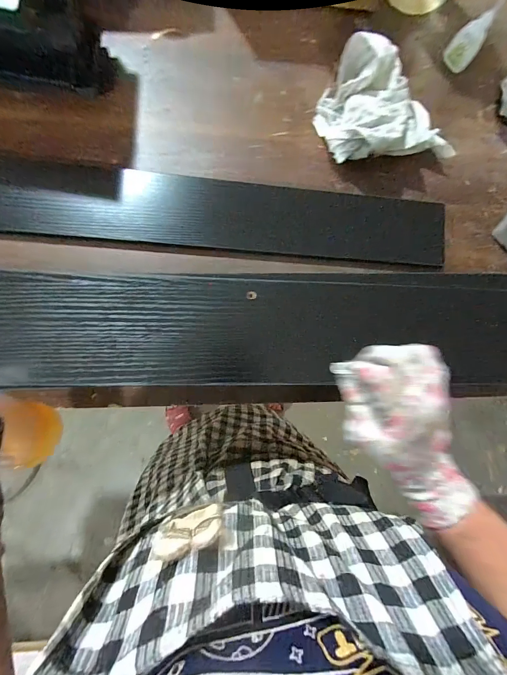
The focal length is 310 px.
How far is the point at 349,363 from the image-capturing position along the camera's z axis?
0.278 meters

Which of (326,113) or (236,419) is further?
(236,419)

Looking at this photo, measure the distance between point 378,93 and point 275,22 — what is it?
0.201m

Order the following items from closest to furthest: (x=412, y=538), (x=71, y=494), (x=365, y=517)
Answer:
(x=412, y=538), (x=365, y=517), (x=71, y=494)

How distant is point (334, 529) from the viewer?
23.6 cm

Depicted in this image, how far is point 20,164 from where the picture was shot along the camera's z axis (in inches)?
17.12

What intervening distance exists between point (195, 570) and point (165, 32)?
0.627 m

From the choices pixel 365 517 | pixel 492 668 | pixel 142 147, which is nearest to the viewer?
pixel 492 668

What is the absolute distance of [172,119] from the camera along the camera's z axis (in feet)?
1.434

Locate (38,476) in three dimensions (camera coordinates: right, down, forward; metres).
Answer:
(-0.777, 0.501, 1.112)

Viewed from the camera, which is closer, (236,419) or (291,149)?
(291,149)

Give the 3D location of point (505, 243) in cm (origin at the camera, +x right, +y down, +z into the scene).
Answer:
(38.8, -14.5, 47.5)

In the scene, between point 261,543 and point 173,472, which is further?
point 173,472

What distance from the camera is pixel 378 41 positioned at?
15.63 inches

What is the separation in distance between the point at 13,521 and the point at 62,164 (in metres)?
1.240

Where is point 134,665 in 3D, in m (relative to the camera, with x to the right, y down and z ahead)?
(-0.055, 0.152, 0.142)

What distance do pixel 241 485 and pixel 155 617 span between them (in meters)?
0.198

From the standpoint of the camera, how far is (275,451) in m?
0.443

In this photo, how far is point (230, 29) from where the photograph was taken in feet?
1.466

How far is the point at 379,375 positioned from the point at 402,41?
57.1cm

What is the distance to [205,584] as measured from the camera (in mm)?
175

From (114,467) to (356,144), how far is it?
4.004ft

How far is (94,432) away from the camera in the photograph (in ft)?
3.725
